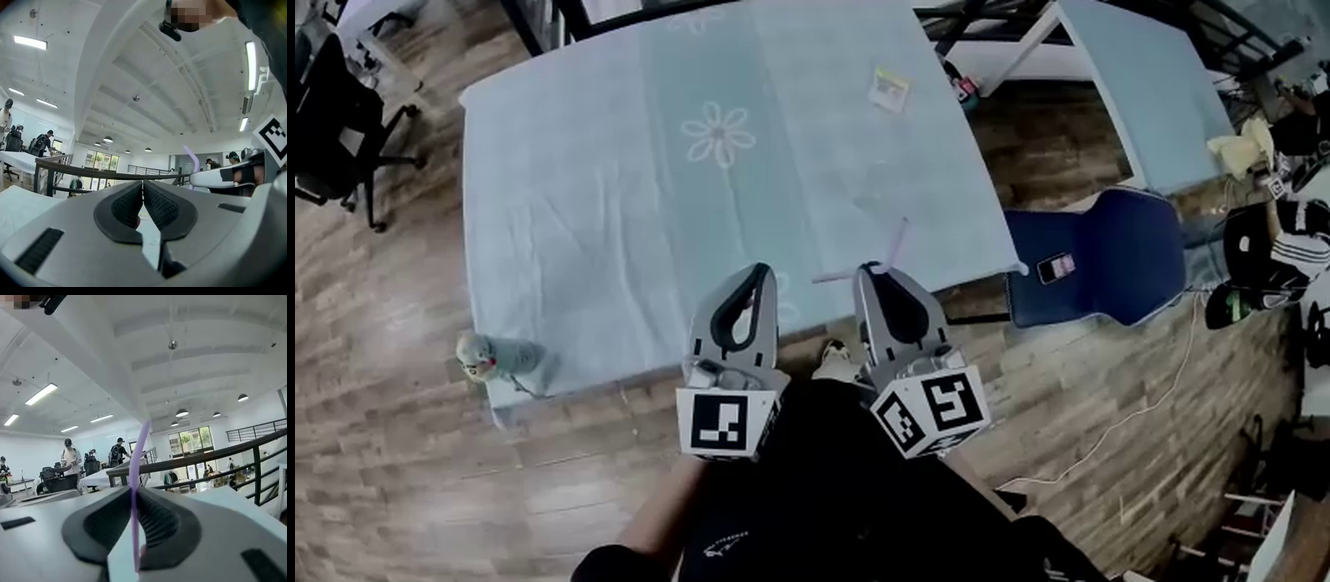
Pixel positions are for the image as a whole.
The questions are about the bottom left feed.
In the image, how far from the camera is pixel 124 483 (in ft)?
3.403

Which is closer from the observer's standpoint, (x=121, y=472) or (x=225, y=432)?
(x=121, y=472)

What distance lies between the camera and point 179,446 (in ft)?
19.121

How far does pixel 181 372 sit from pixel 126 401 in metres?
2.733

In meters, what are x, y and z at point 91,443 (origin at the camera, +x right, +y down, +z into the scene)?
(-2.706, 0.258, 5.289)

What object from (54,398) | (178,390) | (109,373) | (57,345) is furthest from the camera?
(178,390)

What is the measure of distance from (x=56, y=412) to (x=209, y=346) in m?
6.253

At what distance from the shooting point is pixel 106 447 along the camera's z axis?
524.1 cm

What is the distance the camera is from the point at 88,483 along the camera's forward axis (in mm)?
1965

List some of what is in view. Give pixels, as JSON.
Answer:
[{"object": "thin purple straw", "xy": [134, 473]}]

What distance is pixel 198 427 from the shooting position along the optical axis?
18.713ft

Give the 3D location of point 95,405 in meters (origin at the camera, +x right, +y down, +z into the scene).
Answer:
(-2.174, -1.487, 4.551)

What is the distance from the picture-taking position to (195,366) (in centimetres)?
318.3

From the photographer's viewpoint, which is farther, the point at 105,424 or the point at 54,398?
the point at 105,424

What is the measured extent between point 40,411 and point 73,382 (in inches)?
93.49

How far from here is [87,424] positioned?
212.36 inches

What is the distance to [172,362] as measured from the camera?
2889 mm

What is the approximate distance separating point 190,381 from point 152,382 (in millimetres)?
1535
